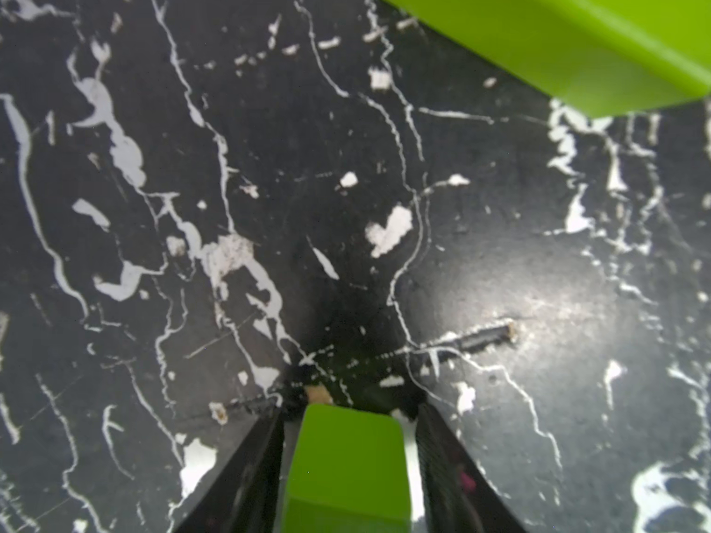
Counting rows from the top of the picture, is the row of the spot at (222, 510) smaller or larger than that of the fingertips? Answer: The row number is larger for the spot at (222, 510).
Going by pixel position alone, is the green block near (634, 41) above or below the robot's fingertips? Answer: The green block near (634, 41) appears above the robot's fingertips in the image.
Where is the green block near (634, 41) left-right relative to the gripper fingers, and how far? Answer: It's 0.041 m right.
